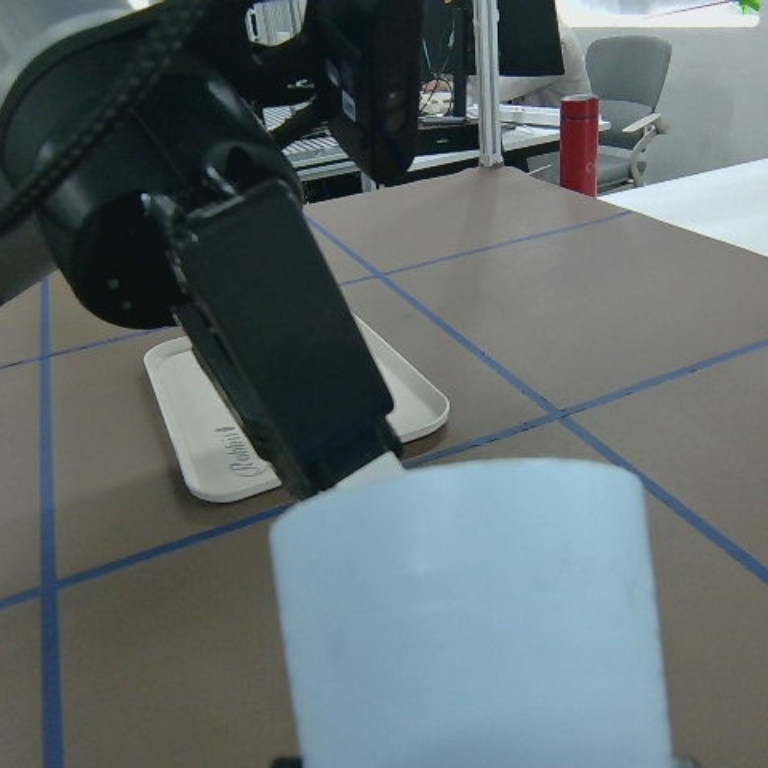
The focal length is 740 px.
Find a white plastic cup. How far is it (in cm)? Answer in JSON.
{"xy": [469, 604], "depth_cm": 11.5}
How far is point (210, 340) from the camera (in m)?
0.22
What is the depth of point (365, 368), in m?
0.20
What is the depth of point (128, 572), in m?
0.50
